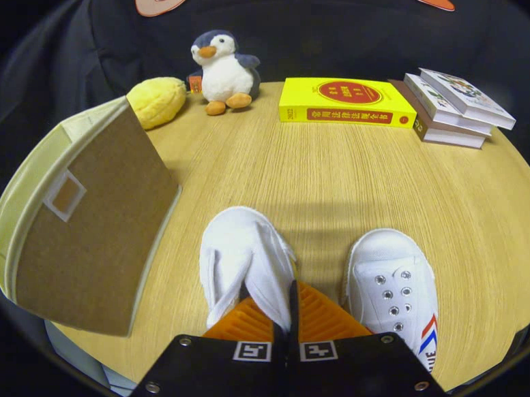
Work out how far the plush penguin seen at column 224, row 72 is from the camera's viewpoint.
About 15.5 in
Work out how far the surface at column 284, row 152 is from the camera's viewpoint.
About 13.3 in
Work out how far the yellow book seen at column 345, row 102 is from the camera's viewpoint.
About 14.0 in
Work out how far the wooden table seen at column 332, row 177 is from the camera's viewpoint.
About 11.5 in
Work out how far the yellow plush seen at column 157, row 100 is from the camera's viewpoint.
About 16.0 in
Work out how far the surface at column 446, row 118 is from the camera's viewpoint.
About 10.8 in
